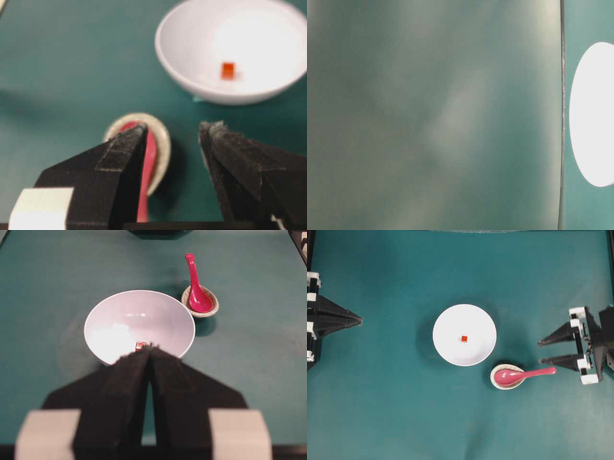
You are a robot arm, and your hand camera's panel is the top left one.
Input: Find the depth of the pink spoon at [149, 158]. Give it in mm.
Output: Somewhere near 291 mm.
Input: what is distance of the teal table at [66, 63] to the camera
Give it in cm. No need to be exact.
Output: Depth: 40 cm.
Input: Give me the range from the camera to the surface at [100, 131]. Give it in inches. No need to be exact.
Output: Maybe 13 in.
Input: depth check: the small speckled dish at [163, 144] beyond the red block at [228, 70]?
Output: no
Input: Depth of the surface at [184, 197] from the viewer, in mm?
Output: Approximately 284 mm.
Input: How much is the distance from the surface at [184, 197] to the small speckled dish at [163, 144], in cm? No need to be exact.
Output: approx 5 cm
